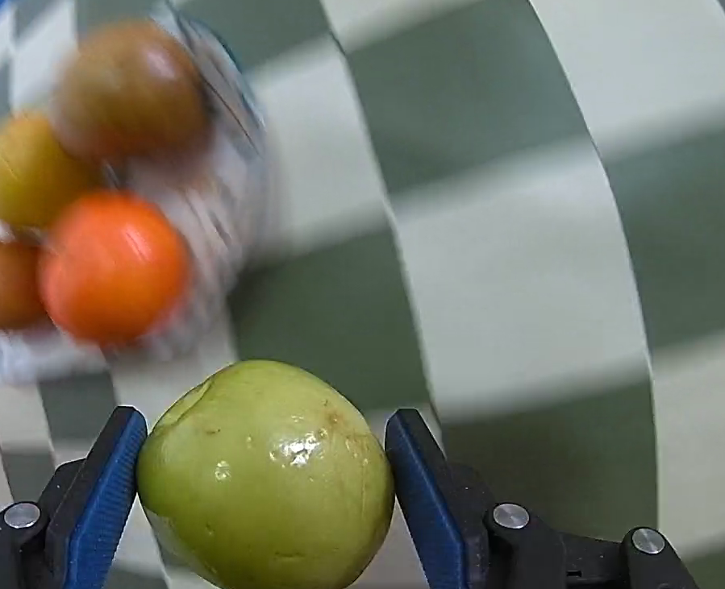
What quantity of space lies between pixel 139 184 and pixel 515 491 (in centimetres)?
21.0

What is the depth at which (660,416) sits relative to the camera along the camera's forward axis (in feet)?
0.485

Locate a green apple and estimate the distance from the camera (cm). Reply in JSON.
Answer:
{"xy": [266, 484], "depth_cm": 8.9}

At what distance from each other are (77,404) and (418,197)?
21.8 centimetres

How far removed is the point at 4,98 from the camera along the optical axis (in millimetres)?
278

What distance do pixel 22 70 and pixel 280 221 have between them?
256 millimetres

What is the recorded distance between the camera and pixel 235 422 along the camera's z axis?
0.311 feet

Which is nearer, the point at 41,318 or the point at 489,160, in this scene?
the point at 489,160

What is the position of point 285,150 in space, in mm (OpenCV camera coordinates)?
(-30, -59, 196)

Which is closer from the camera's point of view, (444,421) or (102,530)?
(102,530)

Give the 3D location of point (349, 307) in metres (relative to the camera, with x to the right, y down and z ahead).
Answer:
(-0.005, 0.005, 0.188)

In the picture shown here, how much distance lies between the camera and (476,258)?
17.1 cm

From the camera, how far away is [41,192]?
0.600ft

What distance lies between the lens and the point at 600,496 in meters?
0.154

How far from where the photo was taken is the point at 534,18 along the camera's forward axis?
159mm

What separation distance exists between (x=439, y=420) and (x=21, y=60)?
1.188 feet

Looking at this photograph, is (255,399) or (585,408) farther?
(585,408)

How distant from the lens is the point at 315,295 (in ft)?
0.632
